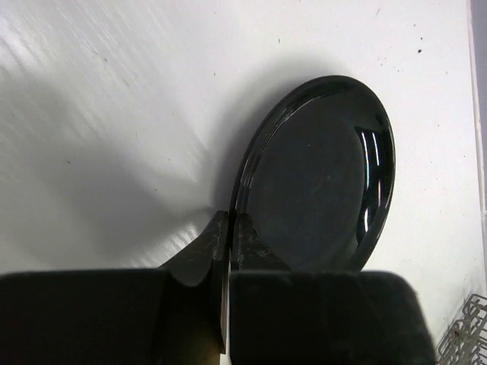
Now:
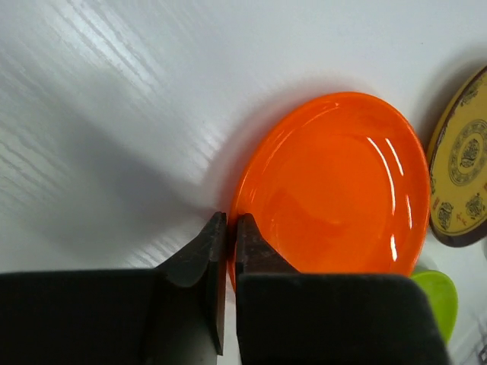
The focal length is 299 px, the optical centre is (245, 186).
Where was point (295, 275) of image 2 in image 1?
on the gripper
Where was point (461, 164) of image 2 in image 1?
out of view
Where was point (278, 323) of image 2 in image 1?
on the gripper
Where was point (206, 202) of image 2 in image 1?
moved
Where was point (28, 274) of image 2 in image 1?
on the gripper
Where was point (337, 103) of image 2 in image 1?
moved
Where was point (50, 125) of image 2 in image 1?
out of view
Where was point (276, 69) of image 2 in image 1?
out of view
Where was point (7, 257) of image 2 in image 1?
out of view
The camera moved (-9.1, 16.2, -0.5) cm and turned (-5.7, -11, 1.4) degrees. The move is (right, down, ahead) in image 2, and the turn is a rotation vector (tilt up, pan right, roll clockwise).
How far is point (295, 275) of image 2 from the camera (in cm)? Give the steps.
Match in image 1: it moves with the camera, so can't triangulate
Depth by eye ≈ 3.4 cm
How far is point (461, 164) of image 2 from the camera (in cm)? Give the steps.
Match in image 1: out of view, so can't triangulate
Depth by eye ≈ 23.4 cm
